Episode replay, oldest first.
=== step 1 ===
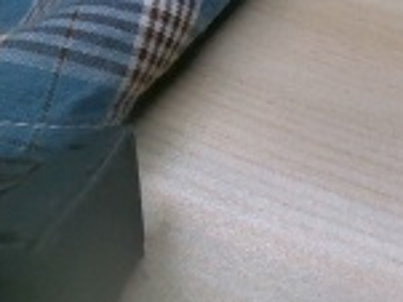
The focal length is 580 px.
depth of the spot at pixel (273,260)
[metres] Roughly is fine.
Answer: 0.12 m
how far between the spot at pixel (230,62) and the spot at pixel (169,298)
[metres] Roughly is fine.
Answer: 0.06 m
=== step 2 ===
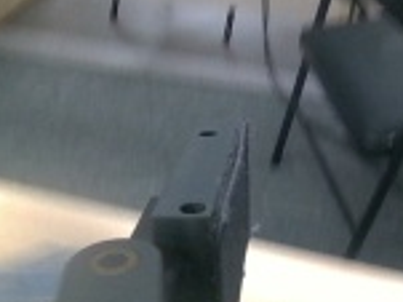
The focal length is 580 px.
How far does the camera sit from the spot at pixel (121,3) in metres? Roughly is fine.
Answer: 2.07 m
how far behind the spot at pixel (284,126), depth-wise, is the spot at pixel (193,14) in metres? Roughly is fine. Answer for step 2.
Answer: 0.65 m
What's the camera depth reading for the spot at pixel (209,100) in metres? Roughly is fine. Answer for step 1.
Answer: 0.14 m
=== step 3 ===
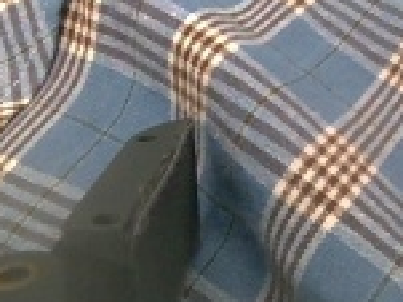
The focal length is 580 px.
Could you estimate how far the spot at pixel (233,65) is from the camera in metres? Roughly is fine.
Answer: 0.10 m
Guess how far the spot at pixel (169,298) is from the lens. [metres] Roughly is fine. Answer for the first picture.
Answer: 0.12 m
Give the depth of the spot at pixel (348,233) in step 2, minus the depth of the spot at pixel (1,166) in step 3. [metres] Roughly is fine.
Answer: 1.15 m
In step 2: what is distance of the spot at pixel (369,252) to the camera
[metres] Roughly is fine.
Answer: 1.19 m
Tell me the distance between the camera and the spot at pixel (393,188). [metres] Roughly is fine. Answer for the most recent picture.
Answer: 0.09 m
